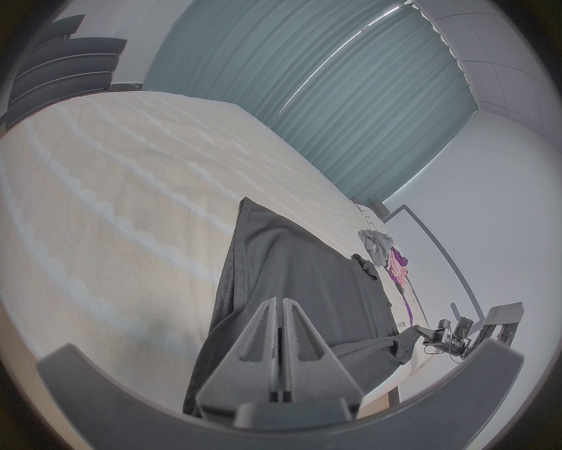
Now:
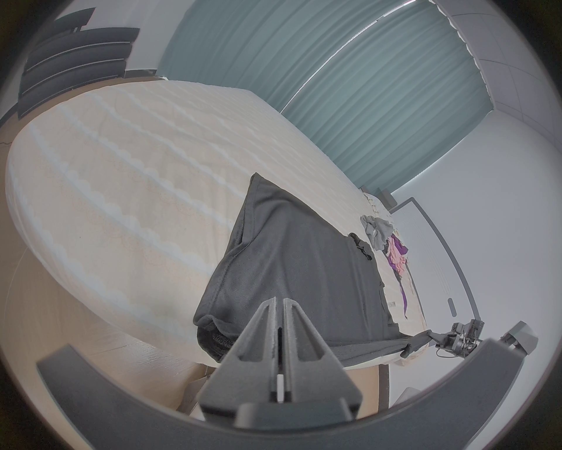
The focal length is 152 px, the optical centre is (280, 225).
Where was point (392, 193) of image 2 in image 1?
[383, 202]
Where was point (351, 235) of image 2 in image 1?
[355, 256]
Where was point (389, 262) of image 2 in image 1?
[390, 276]
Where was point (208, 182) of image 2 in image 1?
[183, 215]
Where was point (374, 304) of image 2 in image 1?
[385, 330]
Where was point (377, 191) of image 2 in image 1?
[368, 201]
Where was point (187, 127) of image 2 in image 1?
[160, 143]
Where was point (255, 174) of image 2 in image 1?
[245, 199]
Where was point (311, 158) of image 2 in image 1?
[303, 173]
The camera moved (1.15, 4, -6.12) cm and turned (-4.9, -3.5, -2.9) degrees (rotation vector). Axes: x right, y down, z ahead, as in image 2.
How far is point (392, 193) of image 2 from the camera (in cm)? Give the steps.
In image 1: (383, 202)
Lens distortion: too large to triangulate
Estimated depth ≈ 179.6 cm
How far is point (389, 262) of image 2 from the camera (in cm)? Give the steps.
In image 1: (390, 276)
Lens distortion: too large to triangulate
Estimated depth ≈ 78.3 cm
